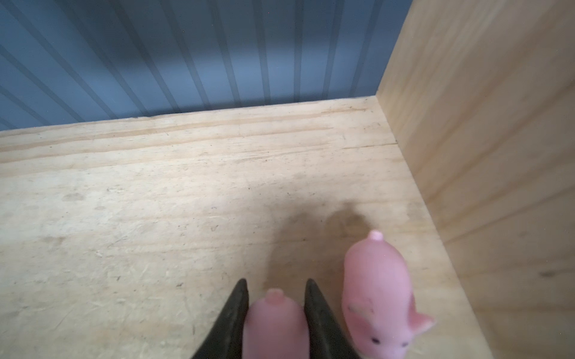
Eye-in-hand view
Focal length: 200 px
Give the depth of the held pig located at (275, 323) relative to the camera. Answer: Around 0.08 metres.
how far is the held pig located at (275, 323) from point (479, 132) in real life Answer: Around 0.12 metres.
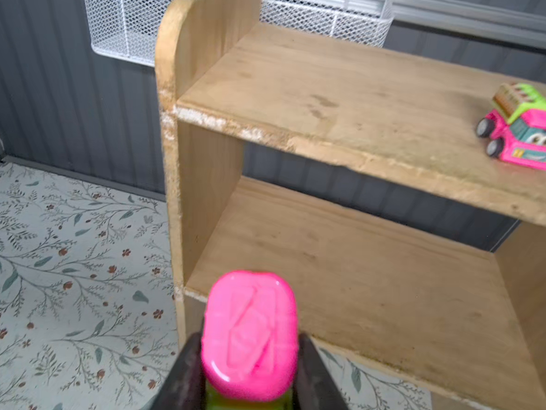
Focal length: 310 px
Give the depth of the pink-topped green toy vehicle located at (248, 335) relative to the camera. Answer: Around 0.08 metres.
how far is the pink-topped green toy vehicle located at (248, 335) from point (505, 44) in real life Answer: Around 0.55 metres.
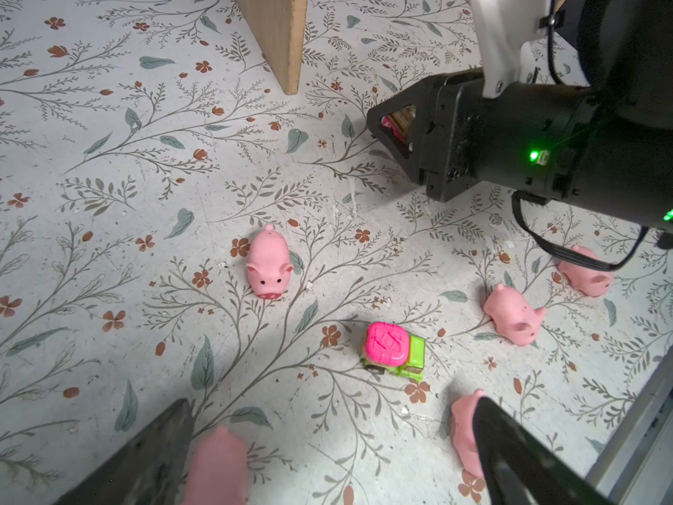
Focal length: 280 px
Give the depth of point (462, 231) relative to the camera. Answer: Around 0.28 metres.
how far is the blurred pink toy located at (216, 467) from point (427, 318) in real life Answer: Around 0.17 metres.
